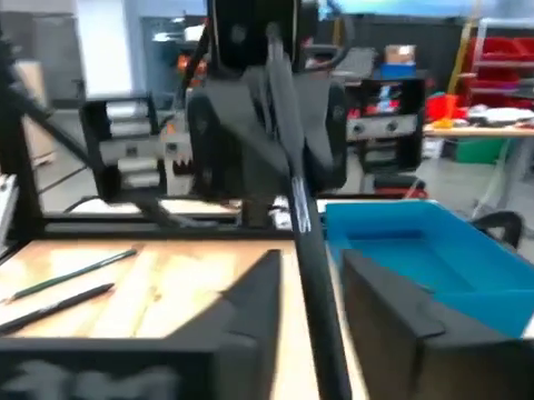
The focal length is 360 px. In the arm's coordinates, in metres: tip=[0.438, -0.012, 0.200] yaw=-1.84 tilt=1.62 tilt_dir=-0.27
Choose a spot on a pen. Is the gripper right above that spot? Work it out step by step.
Pen: at (10, 327)
Going straight down, the gripper lands: below the picture
Gap right in the picture ≈ -0.284 m
Gap up in the picture ≈ 0.212 m
Picture right, in the arm's axes = (cos(yaw), sin(yaw)) = (cos(-1.84), sin(-1.84)) = (-0.266, -0.964)
Picture up, in the arm's axes = (-sin(yaw), cos(yaw)) = (0.964, -0.266)
Move = gap right × picture right + gap up × picture up = -0.284 × (-0.266, -0.964) + 0.212 × (0.964, -0.266) = (0.280, 0.217) m
Goal = tip + move = (0.438, -0.012) + (0.280, 0.217) = (0.718, 0.205) m
Length of the move = √(0.280² + 0.217²) = 0.354 m
Lined up (within 0.02 m)? 0.354 ≥ 0.02, so no
